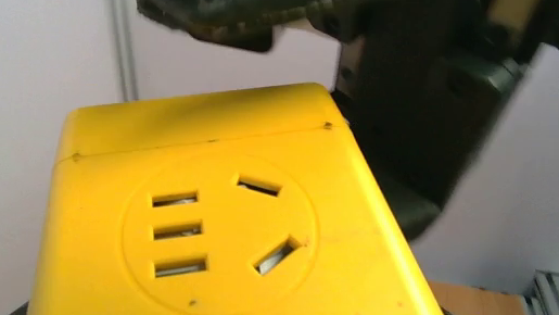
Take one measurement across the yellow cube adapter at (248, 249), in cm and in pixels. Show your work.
True span: about 5.8 cm
Opposite edges: (41, 249), (408, 249)
Span in the image = 408 - 41 = 367 px
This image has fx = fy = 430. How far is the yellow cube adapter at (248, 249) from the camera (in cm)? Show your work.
Distance from the camera = focal length * true span / span in the image = 430 * 5.8 / 367 = 6.8 cm
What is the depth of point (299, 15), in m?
0.07
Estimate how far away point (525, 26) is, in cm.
11.1
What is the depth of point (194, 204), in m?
0.07
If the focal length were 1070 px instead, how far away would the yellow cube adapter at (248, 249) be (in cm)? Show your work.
Distance from the camera = focal length * true span / span in the image = 1070 * 5.8 / 367 = 16.9 cm
